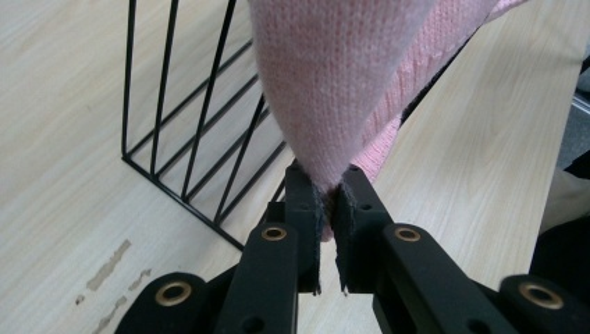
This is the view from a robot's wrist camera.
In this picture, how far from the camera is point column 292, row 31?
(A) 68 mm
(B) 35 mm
A

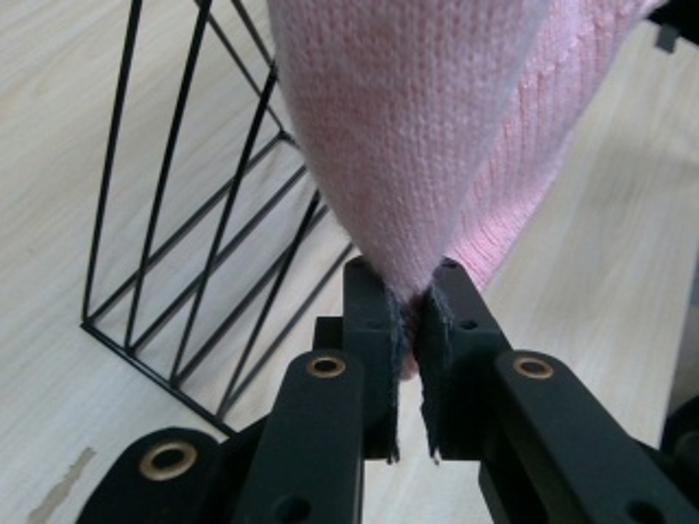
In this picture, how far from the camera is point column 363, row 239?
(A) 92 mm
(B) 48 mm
A

